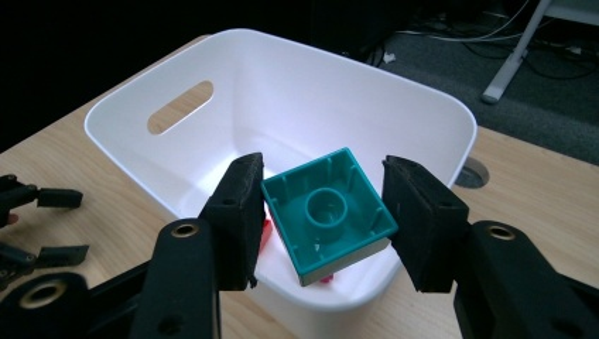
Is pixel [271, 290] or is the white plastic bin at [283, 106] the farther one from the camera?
The white plastic bin at [283, 106].
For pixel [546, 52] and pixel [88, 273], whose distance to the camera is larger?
Pixel [546, 52].
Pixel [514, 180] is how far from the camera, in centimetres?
34.4 centimetres.
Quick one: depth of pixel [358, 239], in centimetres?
9.8 centimetres.
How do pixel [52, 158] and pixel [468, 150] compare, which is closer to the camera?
Pixel [468, 150].
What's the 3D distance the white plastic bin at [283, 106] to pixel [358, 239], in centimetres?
27.2 centimetres.
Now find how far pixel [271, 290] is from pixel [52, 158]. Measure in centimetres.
43.9 centimetres.
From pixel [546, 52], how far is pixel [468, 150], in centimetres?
195.3 centimetres.
